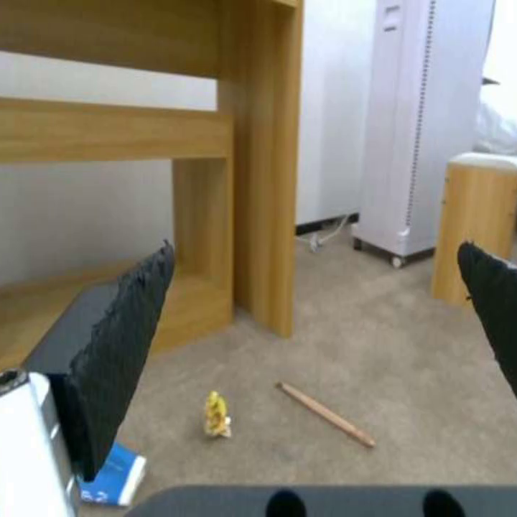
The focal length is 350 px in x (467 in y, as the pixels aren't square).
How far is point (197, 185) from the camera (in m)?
1.10
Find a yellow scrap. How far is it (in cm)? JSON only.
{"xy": [217, 413], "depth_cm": 72.8}
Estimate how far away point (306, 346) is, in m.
1.01
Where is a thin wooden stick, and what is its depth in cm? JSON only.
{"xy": [324, 413], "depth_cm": 76.7}
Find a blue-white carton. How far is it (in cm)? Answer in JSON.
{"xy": [113, 478], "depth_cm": 56.9}
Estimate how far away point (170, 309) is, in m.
0.95
